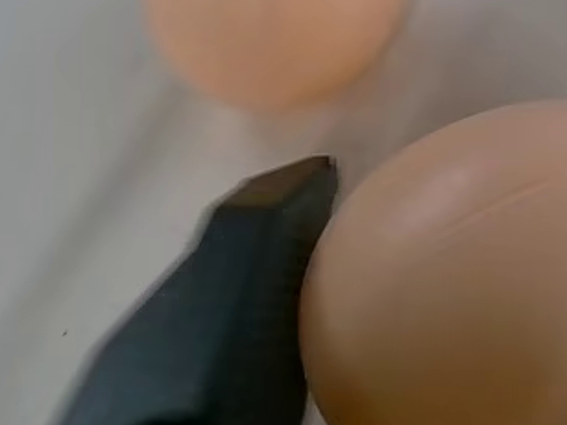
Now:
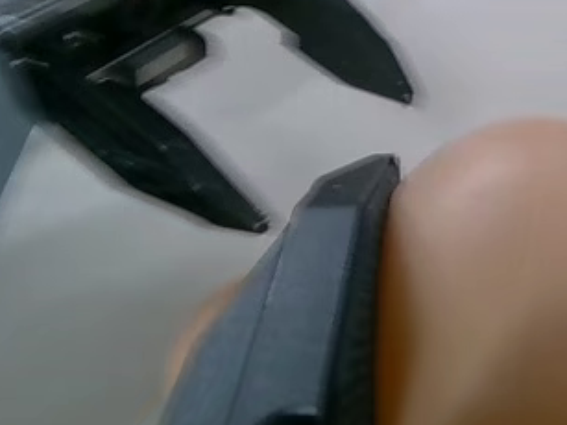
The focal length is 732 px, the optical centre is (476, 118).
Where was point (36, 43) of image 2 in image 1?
out of view
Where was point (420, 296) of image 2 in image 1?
moved
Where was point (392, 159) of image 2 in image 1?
on the gripper
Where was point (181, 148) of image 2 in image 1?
out of view
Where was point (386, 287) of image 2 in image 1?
on the gripper
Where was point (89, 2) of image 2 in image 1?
out of view
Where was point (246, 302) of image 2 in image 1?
on the gripper
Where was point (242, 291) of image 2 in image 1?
on the gripper
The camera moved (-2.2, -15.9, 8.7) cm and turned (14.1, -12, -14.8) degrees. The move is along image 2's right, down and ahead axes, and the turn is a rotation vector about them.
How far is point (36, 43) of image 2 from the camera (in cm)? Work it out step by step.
In image 1: out of view, so can't triangulate
Depth ~ 16.9 cm
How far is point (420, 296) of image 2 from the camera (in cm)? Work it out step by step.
In image 1: it moved, so can't triangulate
Depth ~ 7.6 cm
